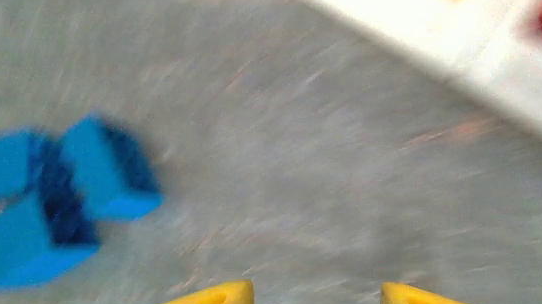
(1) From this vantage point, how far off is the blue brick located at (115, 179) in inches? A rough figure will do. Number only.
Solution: 7
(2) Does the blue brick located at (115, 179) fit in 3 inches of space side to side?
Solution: yep
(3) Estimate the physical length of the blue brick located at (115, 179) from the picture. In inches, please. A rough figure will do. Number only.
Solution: 2
